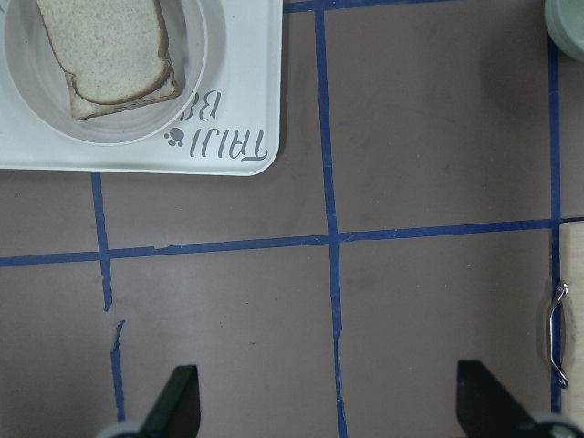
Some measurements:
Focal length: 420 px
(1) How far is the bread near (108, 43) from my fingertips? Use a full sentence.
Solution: The gap from the gripper tips to the bread near (108, 43) is around 38.3cm.
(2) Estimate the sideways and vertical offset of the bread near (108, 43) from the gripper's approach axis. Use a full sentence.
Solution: In the gripper frame, pointing the fingers straight at the bread near (108, 43) calls for a shift of 19.0cm left and 19.7cm up.
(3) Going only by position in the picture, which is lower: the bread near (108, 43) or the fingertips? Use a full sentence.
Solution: In the picture, the fingertips appear lower than the bread near (108, 43).
